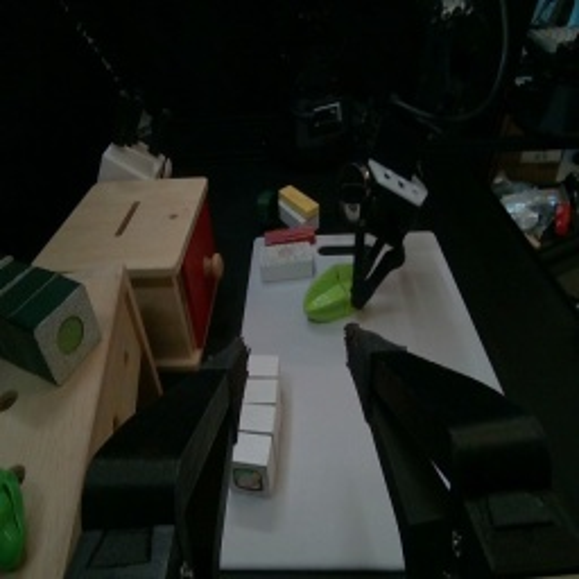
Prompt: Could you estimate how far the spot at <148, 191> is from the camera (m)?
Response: 0.387

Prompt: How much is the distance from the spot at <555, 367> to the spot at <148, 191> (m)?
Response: 0.441

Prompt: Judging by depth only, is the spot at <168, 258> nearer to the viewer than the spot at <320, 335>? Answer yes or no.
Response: Yes

